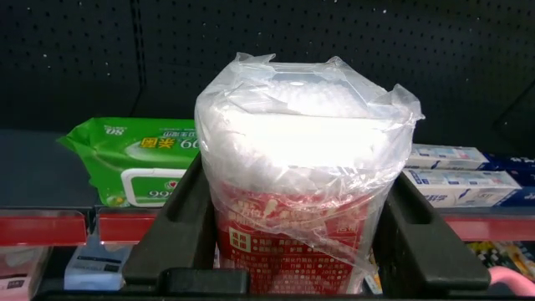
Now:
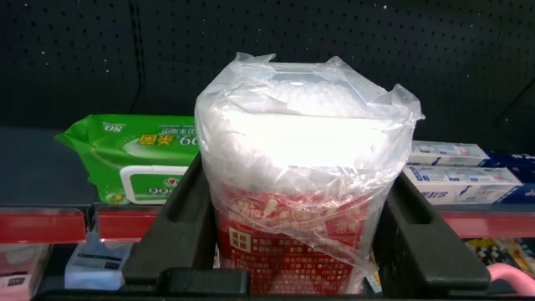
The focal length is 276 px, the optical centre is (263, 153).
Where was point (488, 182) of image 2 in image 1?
[487, 186]
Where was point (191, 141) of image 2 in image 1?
[191, 144]
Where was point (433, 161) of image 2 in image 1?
[432, 165]
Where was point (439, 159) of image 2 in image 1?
[438, 162]
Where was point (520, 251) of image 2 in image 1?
[520, 254]
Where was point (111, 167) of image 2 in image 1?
[113, 170]
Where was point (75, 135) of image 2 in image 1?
[77, 139]
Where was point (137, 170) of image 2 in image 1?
[138, 172]
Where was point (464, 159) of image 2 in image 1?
[463, 162]
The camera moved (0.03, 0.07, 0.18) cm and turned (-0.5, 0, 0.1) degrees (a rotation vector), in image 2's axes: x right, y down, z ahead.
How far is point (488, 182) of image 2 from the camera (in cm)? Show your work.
In image 1: (487, 186)
Lens distortion: small
Without the rotation = (487, 186) rotated by (0.5, 0, -0.1) degrees = (487, 183)
Shift in x = 487 − 488 = -1 px, too small to triangulate
Estimated depth ≈ 38.5 cm
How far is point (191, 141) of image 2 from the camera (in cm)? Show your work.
In image 1: (191, 144)
Lens distortion: small
Without the rotation = (191, 144) rotated by (0.5, 0, -0.1) degrees = (191, 142)
Shift in y = 142 − 141 = 1 px, too small to triangulate
Estimated depth ≈ 25.3 cm
